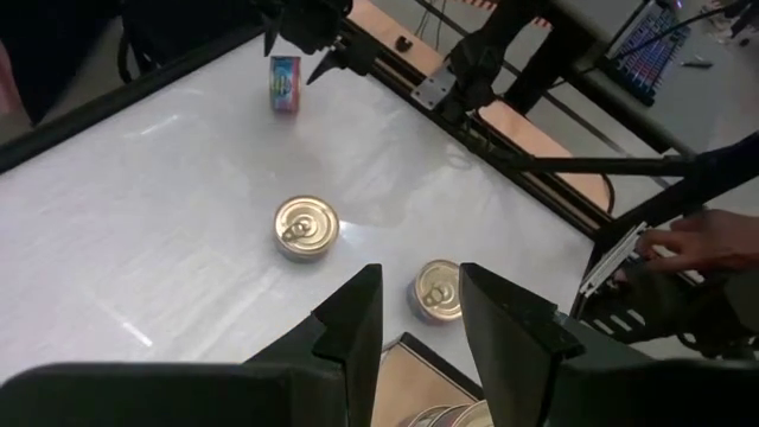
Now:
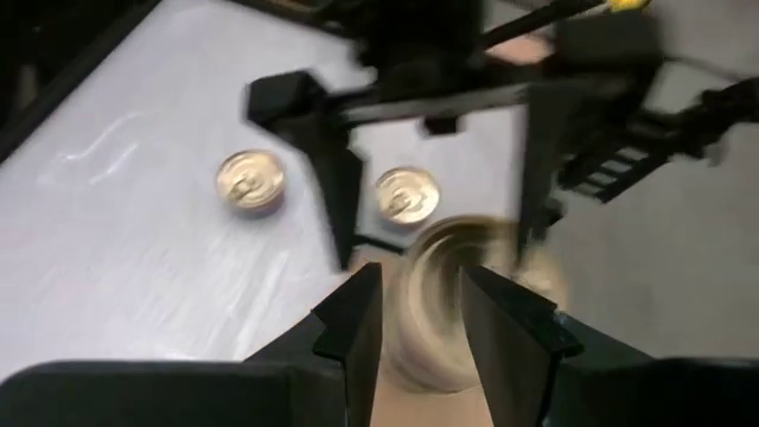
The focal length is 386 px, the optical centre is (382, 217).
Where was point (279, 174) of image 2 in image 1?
[333, 230]
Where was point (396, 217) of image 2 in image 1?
[431, 309]
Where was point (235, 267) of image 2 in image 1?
[263, 303]
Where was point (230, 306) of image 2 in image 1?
[246, 342]
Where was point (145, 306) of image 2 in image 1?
[166, 314]
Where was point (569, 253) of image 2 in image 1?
hidden
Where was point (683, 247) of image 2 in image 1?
hidden
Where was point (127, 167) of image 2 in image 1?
[195, 170]
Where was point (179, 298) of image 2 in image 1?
[201, 317]
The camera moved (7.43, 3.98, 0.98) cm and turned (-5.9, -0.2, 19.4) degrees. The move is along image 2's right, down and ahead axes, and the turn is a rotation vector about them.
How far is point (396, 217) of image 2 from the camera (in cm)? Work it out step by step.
Match in image 1: (431, 309)
Lens distortion: small
Without the rotation = (431, 309) rotated by (5.9, 0.2, -19.4) degrees = (452, 247)
Disparity in x = 452 - 396 = 56 px
Pixels from centre = 452 - 382 = 70 px
Depth = (focal length * move right - pixels from centre * move ahead) / disparity = (386 * 7.43 - 70 * 0.98) / 56 = (2867.98 - 68.6) / 56 = 2799.38 / 56 = 50.0 cm
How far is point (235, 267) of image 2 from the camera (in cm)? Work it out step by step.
Match in image 1: (263, 303)
Lens distortion: small
Without the rotation = (263, 303) rotated by (5.9, 0.2, -19.4) degrees = (295, 296)
Disparity in x = 295 - 235 = 60 px
Pixels from centre = 295 - 382 = -87 px
Depth = (focal length * move right - pixels from centre * move ahead) / disparity = (386 * 7.43 - (-87) * 0.98) / 60 = (2867.98 - (-85.26)) / 60 = 2953.24 / 60 = 49.2 cm
